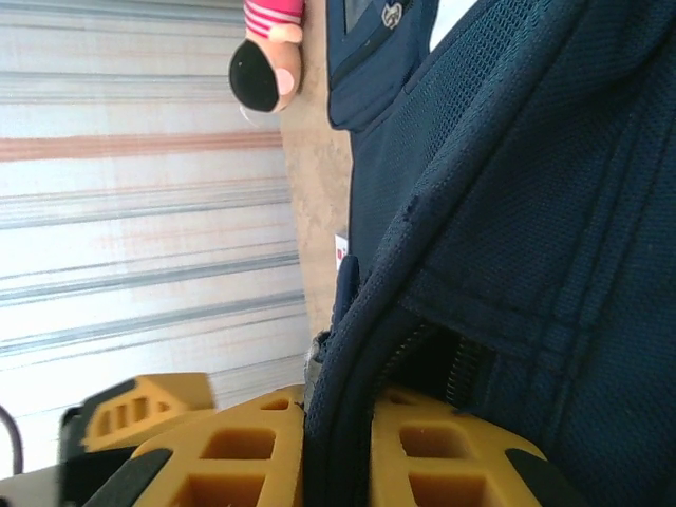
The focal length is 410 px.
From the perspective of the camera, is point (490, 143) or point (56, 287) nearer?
point (490, 143)

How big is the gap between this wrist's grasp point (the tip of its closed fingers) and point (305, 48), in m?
0.55

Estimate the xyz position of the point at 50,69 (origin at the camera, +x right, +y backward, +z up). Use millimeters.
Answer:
(-469, -661, 296)

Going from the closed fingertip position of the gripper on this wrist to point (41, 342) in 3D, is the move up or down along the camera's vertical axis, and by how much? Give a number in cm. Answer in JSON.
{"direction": "down", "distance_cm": 10.5}

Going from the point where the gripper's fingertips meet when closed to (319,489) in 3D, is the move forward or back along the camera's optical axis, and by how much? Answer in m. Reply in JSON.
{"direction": "back", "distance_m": 0.022}

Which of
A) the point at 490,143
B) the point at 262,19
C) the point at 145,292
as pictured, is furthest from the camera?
the point at 145,292

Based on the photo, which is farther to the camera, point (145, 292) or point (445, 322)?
point (145, 292)

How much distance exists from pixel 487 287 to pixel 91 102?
792 millimetres

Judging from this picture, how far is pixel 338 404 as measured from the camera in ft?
0.23

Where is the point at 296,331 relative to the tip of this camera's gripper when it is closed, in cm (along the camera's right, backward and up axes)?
(-8.3, -68.4, -11.3)

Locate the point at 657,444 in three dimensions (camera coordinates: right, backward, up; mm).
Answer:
(53, -69, -32)

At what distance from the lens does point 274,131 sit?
78.3cm

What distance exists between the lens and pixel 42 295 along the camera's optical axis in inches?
25.23

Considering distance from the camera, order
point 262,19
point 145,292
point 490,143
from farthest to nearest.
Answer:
1. point 145,292
2. point 262,19
3. point 490,143

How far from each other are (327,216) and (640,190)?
499mm

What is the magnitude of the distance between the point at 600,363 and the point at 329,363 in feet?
0.15

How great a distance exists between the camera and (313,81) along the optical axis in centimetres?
54.0

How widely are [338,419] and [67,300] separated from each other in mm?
727

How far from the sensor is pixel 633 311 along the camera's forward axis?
6.7 centimetres

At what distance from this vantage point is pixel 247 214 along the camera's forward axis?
0.76m

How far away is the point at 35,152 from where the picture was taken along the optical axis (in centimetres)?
64.8

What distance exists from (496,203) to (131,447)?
6.74 inches

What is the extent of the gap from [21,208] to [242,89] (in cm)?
40.4

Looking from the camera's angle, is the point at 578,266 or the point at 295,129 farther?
the point at 295,129

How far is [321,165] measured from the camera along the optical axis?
1.817 feet

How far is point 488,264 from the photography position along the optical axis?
0.07 meters

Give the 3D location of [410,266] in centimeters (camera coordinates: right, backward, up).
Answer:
(1.1, -6.7, -0.2)
